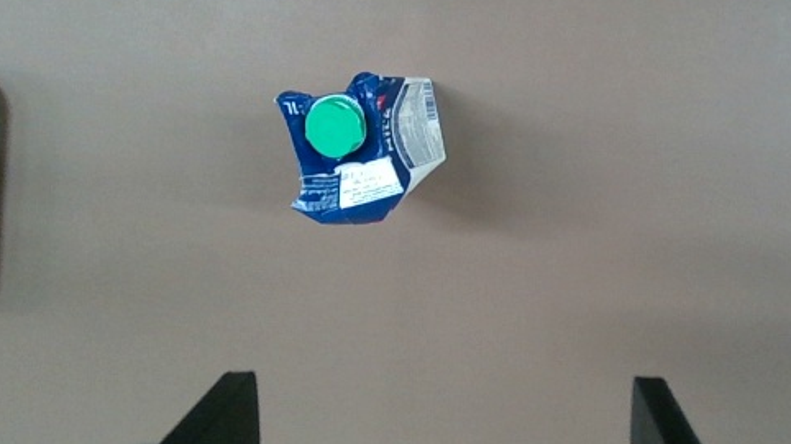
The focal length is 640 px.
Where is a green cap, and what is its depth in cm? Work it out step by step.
Location: (337, 133)
Endpoints: (321, 99), (349, 153)
Size in the image = sqrt((349 - 321)^2 + (153 - 99)^2) = 61 px
Actual size ≈ 3.2 cm
Distance from the camera = focal length * actual size / size in the image = 640 * 3.2 / 61 = 33.6 cm
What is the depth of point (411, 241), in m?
0.552
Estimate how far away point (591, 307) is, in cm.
55.4
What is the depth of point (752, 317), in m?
0.550
